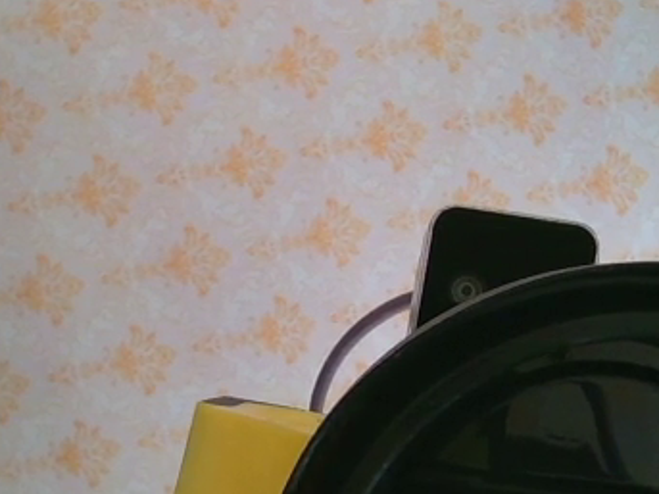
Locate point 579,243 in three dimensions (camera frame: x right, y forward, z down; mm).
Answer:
(64, 197, -1)

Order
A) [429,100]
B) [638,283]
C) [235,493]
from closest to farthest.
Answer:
[638,283]
[235,493]
[429,100]

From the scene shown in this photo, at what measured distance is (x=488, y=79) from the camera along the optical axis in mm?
662

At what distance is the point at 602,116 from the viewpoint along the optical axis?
0.67 metres

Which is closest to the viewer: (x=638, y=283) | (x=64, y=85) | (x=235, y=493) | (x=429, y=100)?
(x=638, y=283)

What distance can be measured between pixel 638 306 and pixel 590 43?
63.9 cm

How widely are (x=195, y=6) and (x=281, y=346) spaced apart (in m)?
0.29

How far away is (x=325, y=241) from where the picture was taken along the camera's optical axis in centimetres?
64.4

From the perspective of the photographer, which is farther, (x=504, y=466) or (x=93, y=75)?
(x=93, y=75)

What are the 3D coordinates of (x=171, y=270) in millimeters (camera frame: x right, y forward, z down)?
(-131, 626, 20)

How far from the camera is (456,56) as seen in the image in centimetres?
65.9

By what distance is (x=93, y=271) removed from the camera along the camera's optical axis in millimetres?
617

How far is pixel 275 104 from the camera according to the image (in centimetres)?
63.9

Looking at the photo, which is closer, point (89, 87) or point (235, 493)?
point (235, 493)

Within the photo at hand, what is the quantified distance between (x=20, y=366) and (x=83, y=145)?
0.19 meters

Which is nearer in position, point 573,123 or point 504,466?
point 504,466

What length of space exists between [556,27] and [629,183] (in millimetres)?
147

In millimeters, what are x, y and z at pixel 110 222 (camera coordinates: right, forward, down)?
(-180, 620, -20)

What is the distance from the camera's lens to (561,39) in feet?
2.20

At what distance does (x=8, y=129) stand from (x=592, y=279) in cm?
60.5

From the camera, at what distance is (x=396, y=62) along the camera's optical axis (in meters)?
0.65

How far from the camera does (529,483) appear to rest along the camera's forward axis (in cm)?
9.9
